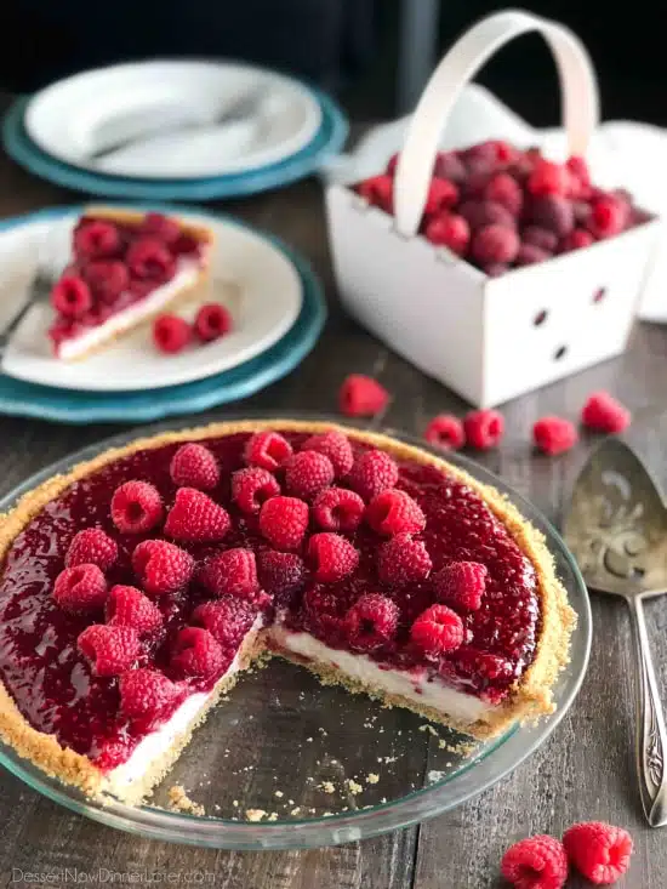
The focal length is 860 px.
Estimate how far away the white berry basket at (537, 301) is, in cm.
47.6
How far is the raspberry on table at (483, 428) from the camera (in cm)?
46.2
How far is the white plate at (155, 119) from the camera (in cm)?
68.3
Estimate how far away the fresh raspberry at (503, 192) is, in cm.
46.5
